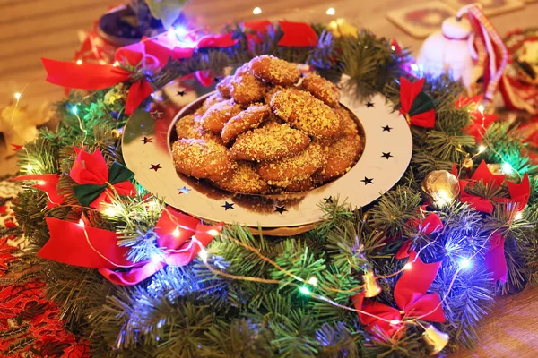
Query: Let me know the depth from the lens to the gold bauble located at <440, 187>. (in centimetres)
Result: 75.0cm
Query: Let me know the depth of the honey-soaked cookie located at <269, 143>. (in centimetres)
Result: 74.4cm
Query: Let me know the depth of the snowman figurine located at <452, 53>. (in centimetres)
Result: 105.1cm
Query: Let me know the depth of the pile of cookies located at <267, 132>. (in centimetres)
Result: 75.5cm
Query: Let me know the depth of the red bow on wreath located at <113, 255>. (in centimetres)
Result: 71.7cm
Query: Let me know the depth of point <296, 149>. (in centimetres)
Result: 75.1cm
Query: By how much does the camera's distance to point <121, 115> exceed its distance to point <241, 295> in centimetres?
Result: 19.8cm
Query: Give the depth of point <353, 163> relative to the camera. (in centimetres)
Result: 79.8cm
